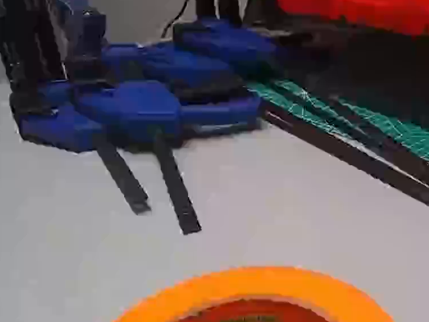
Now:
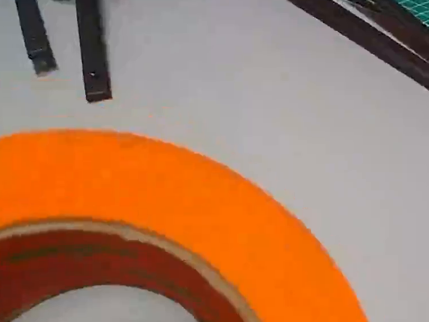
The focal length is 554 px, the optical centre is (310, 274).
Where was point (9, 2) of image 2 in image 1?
[92, 156]
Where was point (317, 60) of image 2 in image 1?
[348, 193]
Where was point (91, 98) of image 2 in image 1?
[186, 231]
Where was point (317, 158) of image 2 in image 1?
[362, 265]
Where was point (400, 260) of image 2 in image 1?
out of view
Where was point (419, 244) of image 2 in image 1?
out of view
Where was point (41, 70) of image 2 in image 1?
[138, 212]
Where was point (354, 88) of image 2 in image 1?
[380, 212]
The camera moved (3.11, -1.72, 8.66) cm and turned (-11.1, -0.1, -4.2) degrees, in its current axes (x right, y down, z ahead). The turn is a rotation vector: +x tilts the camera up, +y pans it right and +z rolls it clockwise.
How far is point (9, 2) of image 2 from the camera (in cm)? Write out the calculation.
Same point in image 1: (92, 156)
Lens distortion: too large to triangulate
Depth by eye: about 36.7 cm
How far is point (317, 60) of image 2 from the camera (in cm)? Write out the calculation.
Same point in image 1: (348, 193)
Lens distortion: small
Without the rotation = (348, 193) rotated by (11.1, 0.1, 4.2) degrees = (361, 82)
Parallax in x = 361 - 317 = 44 px
Pixels from centre = 361 - 310 = 51 px
Depth = (focal length * move right - pixels from centre * move ahead) / parallax = (554 * 3.11 - 51 * 8.66) / 44 = (1722.94 - 441.66) / 44 = 1281.28 / 44 = 29.1 cm
